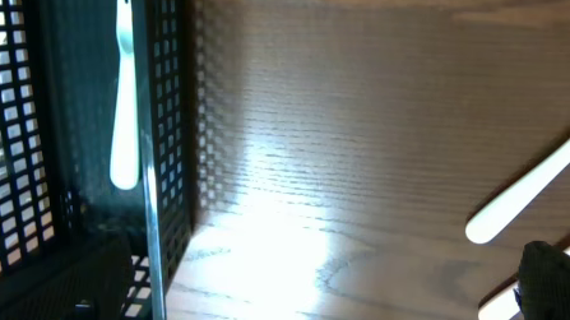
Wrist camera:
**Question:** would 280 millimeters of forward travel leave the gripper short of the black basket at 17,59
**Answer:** No

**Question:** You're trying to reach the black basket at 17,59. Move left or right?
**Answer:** Left

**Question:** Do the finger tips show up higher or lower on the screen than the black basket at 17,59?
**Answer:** Lower

